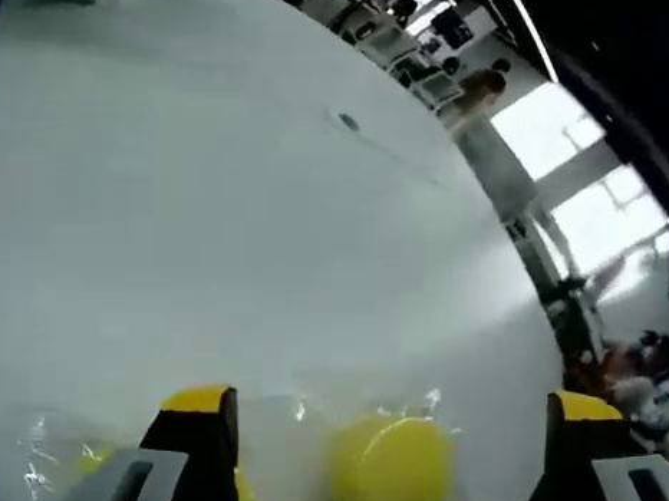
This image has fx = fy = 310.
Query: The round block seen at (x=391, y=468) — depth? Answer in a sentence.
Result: Looking through the camera, the round block seen at (x=391, y=468) is about 13.2 cm away.
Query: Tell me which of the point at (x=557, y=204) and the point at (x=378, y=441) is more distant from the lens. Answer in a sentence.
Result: Looking at the point at (x=557, y=204) and the point at (x=378, y=441), the one further back is the point at (x=557, y=204).
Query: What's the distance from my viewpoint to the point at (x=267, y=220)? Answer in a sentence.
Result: The scene depth at the point at (x=267, y=220) is 23.6 cm.
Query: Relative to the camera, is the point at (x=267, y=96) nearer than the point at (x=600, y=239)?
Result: Yes
